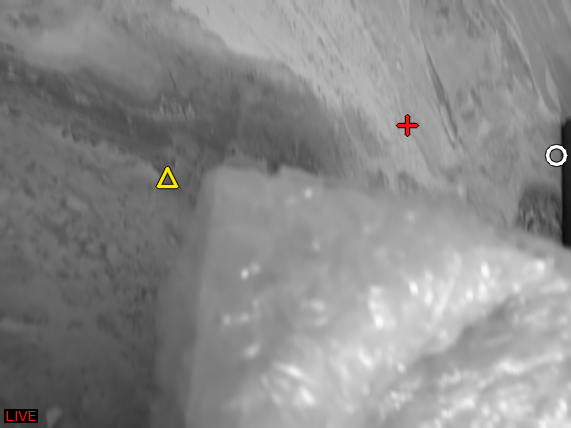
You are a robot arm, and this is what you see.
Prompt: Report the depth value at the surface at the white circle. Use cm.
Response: 35.8 centimeters

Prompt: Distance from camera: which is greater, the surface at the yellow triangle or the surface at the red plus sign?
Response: The surface at the red plus sign

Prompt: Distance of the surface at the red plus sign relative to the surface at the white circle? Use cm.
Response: 20.3 centimeters

